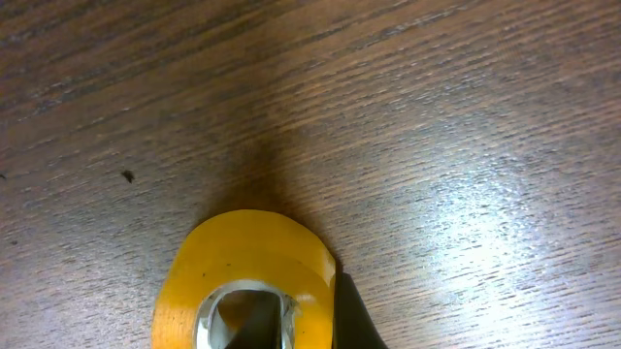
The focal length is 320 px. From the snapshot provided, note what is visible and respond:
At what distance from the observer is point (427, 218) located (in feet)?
0.293

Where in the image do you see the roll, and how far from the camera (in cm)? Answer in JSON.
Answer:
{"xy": [247, 267], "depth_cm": 7.8}

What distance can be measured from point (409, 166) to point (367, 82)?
25 millimetres

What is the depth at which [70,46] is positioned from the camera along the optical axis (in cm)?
7.1

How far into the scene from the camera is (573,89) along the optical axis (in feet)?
0.245

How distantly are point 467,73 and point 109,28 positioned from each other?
82 mm

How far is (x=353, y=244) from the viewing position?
0.305 ft

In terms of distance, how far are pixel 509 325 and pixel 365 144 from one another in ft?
0.276

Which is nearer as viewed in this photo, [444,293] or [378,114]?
[378,114]

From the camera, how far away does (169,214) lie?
89 mm

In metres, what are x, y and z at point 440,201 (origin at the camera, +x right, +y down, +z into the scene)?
(0.037, 0.008, 0.087)

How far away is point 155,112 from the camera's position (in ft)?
0.254

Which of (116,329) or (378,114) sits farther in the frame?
(116,329)

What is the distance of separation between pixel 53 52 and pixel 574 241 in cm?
14.7

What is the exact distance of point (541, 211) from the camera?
88mm

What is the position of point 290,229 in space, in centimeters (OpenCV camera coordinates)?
(-0.5, 1.5, 8.6)

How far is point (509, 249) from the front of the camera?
3.68 inches

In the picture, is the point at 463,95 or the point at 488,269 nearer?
the point at 463,95
